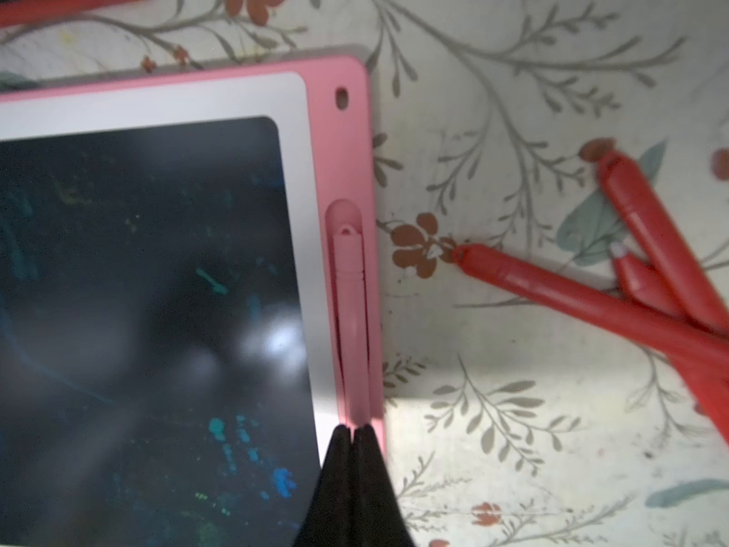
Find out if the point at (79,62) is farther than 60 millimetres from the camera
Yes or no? Yes.
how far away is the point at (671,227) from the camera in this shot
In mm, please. 81 millimetres.
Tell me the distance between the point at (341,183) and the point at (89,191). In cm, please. 7.4 centimetres.
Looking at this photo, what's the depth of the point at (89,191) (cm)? 8.7 centimetres.
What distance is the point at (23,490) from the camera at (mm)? 131 millimetres.
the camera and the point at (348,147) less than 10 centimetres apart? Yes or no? Yes.
